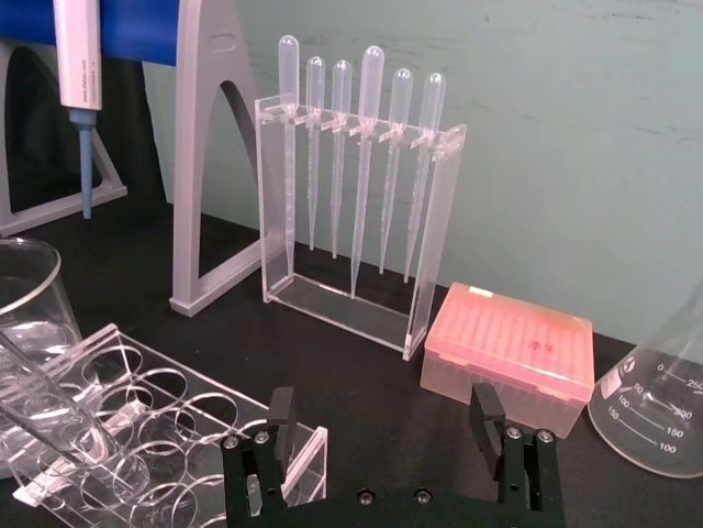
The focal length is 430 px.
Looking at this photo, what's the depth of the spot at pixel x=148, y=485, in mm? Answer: 259 mm
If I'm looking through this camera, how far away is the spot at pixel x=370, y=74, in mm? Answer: 292 mm
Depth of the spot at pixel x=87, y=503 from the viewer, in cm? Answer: 24.5 cm
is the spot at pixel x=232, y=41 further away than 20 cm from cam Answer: yes
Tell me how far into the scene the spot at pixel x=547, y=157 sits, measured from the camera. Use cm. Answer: 63.8 cm
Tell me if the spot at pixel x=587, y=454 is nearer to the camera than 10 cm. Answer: no
